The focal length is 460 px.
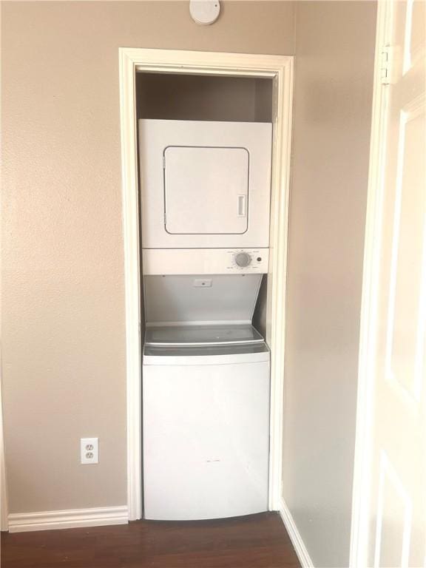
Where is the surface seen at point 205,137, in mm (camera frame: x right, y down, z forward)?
(-35, -653, 2062)

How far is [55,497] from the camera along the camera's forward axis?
2156 mm

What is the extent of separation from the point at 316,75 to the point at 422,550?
155 centimetres

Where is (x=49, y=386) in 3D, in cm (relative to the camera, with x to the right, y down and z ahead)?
(-74, 46, 209)

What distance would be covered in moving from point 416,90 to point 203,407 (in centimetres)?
156

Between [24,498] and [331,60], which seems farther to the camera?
[24,498]

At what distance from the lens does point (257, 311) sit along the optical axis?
2.52 meters

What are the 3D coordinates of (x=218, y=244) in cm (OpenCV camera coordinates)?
(3, -18, 214)

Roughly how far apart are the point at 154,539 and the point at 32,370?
3.11 feet

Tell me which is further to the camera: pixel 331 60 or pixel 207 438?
pixel 207 438

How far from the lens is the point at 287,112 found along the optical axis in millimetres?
2016

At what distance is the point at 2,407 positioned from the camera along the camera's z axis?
206 centimetres

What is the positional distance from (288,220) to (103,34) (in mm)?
1100

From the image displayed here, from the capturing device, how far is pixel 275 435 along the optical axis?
87.9 inches

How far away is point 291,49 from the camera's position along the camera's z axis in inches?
78.2

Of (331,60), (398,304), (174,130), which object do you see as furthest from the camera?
(174,130)

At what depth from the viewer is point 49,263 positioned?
201cm

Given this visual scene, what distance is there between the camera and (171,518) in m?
2.19

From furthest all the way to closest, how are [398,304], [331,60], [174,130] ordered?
[174,130] > [331,60] > [398,304]

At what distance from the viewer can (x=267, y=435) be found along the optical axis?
2229 millimetres

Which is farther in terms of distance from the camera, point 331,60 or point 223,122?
point 223,122

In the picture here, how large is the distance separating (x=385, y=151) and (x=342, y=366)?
689mm

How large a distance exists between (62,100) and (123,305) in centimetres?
90
